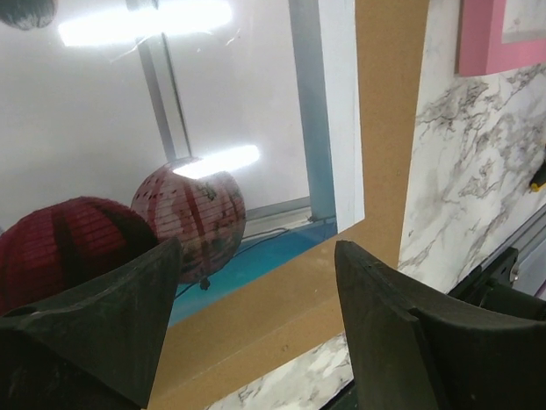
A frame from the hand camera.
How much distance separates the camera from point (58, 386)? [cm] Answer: 6.6 centimeters
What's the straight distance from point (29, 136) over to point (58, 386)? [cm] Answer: 8.3 centimeters
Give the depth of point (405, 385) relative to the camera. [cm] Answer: 7.5 centimeters
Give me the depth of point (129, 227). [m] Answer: 0.137 meters
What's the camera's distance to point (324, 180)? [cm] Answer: 20.1 centimeters
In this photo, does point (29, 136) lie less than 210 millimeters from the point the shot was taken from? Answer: yep
